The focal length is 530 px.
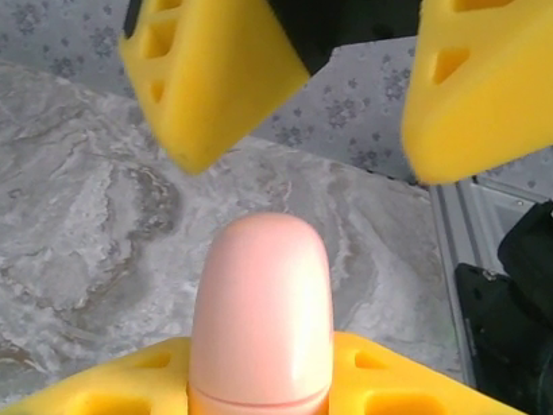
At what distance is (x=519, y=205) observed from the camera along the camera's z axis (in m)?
0.730

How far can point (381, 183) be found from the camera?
682 mm

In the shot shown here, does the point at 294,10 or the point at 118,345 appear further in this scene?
the point at 118,345

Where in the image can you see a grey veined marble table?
[14, 209]

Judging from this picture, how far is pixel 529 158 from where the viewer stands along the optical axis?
0.730 meters

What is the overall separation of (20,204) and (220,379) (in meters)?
0.469

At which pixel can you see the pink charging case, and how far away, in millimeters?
(259, 299), 69 millimeters

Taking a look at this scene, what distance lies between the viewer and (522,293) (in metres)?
0.445

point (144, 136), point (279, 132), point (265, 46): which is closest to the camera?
point (265, 46)

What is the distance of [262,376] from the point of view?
0.217 ft

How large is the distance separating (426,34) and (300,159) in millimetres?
593

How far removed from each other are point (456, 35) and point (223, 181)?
1.705 feet

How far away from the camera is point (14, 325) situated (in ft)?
1.255

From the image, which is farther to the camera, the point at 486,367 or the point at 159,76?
the point at 486,367

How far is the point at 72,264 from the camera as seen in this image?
44.0cm

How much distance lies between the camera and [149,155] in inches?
23.17

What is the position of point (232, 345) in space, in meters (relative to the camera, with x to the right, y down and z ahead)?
(-0.006, 0.017, 0.067)

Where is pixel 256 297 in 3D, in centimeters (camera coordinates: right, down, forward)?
(-0.3, 1.1, 6.9)

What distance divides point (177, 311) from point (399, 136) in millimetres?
430
